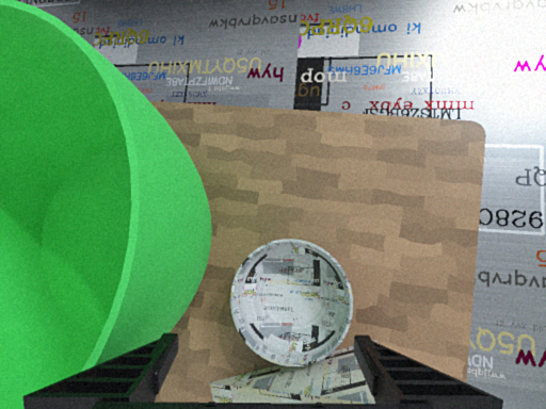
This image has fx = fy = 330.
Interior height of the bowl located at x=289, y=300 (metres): 0.033 meters
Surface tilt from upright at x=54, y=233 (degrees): 90 deg
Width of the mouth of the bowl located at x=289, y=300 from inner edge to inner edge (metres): 0.089 meters
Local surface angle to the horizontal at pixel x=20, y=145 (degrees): 75 deg
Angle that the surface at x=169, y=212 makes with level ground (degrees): 87 deg
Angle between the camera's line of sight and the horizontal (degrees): 76 deg
